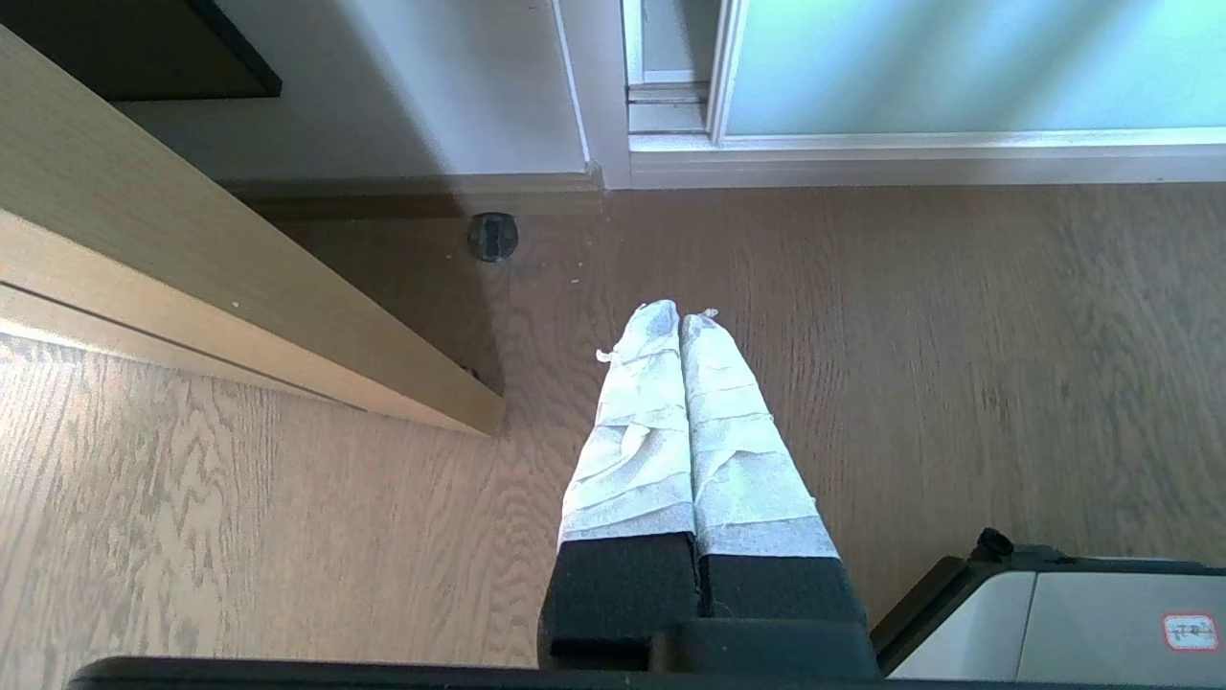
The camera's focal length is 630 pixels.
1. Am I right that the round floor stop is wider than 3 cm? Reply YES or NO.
YES
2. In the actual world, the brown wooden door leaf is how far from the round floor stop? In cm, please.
54.0 cm
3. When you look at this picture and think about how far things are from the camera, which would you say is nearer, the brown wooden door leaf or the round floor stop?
the brown wooden door leaf
